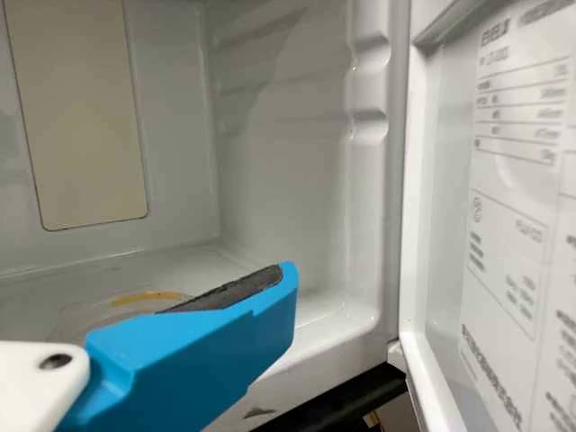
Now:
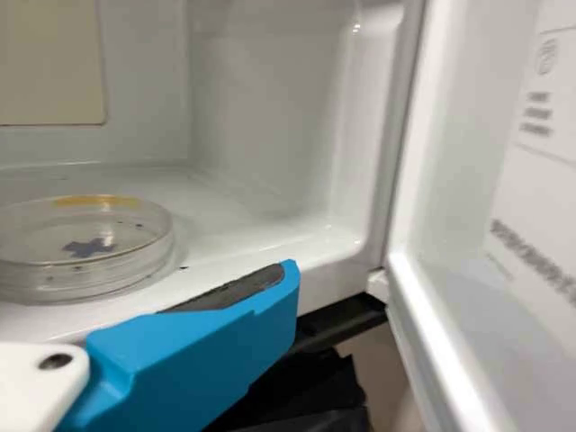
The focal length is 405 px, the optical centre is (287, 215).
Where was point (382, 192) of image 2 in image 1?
[389, 272]
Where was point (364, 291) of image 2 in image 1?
[385, 361]
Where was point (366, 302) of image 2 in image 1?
[389, 372]
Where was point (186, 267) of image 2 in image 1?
hidden
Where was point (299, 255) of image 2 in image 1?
[320, 330]
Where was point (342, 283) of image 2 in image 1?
[363, 357]
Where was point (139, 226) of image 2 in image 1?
hidden
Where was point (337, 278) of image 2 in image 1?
[358, 353]
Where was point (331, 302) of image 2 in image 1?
[355, 376]
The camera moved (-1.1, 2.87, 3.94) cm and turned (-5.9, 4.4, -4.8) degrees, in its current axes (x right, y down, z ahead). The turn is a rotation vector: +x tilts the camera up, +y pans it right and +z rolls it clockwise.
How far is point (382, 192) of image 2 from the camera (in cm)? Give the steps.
Same point in image 1: (389, 272)
Lens distortion: small
Corrected for the turn = (389, 272) rotated by (5.9, -4.4, 4.8) degrees = (352, 236)
Shift in y = 236 − 192 = 44 px
Pixels from centre = 236 − 215 = 21 px
Depth = (focal length × move down − pixels from centre × move ahead) ÷ shift = (405 × 2.87 − 21 × 3.94) ÷ 44 = (1162.35 − 82.74) ÷ 44 = 1079.61 ÷ 44 = 24.5 cm
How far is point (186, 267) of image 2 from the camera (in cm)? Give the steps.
Same point in image 1: hidden, so can't triangulate
Depth by eye ≈ 22.1 cm
